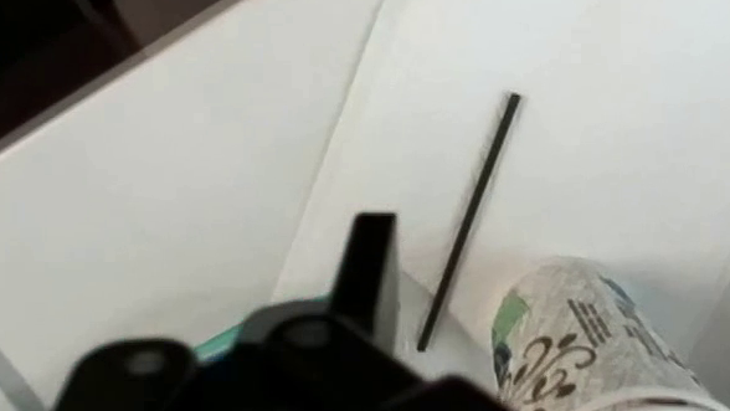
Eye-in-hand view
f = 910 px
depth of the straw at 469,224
0.369 m
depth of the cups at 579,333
0.325 m
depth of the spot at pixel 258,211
0.368 m
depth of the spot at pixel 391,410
0.094 m
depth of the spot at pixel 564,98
0.349 m
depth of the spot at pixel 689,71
0.345 m
